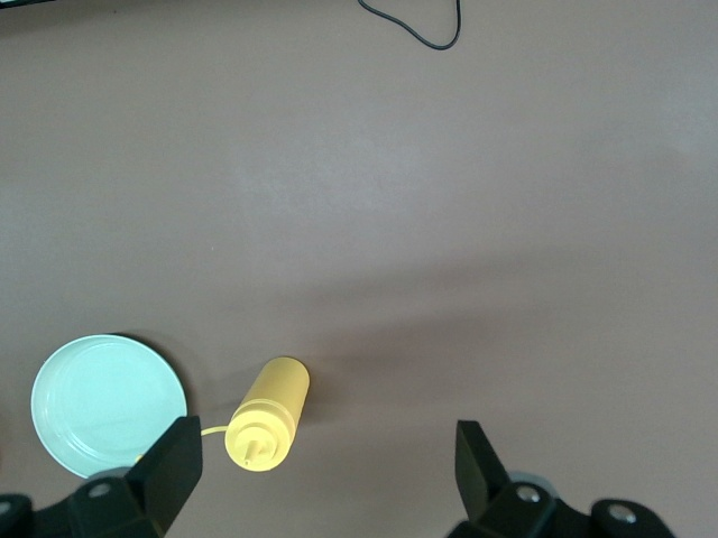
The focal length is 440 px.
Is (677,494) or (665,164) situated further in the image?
(677,494)

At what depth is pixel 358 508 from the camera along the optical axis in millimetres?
586

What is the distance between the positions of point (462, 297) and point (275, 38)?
0.388 m

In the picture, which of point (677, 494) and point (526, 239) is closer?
point (526, 239)

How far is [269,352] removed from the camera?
56.1cm

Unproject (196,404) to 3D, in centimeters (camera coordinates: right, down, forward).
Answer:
(-21.8, 17.6, 57.1)

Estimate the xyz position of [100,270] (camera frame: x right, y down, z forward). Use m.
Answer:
(-0.335, -0.001, 0.551)

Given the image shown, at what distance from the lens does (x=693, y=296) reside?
54.4 centimetres

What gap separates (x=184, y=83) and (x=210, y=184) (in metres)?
0.124

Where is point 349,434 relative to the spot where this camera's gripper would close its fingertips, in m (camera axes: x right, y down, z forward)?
(-0.006, 0.156, 0.409)

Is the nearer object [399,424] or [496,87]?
[496,87]

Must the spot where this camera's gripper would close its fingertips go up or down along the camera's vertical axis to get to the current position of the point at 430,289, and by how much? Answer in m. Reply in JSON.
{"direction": "up", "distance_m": 0.036}

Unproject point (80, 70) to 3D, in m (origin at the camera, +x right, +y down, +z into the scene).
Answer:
(-0.341, -0.244, 0.521)

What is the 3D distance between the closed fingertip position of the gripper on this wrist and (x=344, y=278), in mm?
387

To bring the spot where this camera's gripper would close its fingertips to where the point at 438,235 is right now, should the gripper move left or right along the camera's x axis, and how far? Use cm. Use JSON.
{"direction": "right", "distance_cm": 10.5}

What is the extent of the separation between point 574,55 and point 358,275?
369mm

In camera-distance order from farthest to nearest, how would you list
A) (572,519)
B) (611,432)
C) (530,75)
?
(611,432)
(530,75)
(572,519)

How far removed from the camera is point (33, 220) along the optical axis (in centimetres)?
54.5

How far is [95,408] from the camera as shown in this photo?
1.853ft

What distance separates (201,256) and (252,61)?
24.6cm

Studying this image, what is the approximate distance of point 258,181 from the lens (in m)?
0.534

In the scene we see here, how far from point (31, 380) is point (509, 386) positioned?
2.064 feet

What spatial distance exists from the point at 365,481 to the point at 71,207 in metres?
0.520

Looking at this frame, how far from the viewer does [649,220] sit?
53.4 cm

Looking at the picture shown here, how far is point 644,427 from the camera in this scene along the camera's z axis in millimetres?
567

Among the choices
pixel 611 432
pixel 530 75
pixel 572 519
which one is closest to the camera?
pixel 572 519

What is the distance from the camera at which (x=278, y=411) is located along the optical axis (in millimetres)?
415
